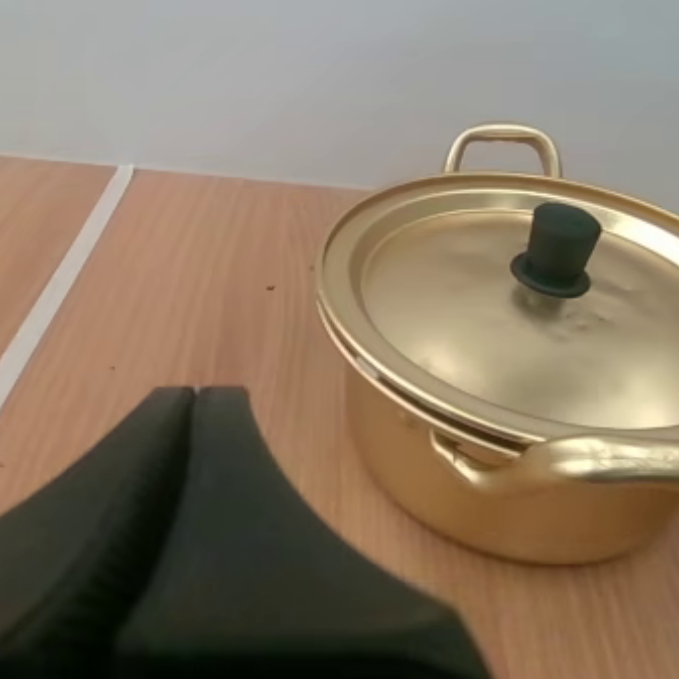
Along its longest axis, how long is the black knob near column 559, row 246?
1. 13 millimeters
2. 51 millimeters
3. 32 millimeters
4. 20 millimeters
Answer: 3
